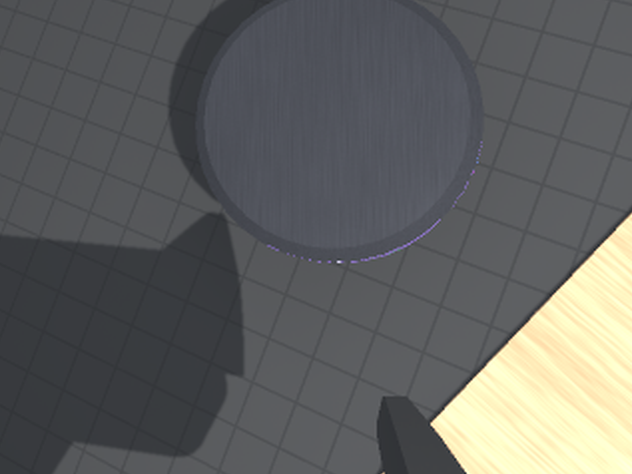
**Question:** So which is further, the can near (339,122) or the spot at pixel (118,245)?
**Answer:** I think the spot at pixel (118,245).

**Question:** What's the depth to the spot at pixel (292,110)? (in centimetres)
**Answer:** About 19.7 cm.

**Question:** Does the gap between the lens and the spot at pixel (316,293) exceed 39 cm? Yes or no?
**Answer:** No

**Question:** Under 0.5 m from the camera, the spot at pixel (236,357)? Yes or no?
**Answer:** Yes

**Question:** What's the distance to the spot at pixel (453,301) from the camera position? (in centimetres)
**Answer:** Close to 22.5 cm.

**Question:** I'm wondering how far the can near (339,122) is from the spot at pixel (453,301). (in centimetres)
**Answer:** Around 7.1 cm, point to point.

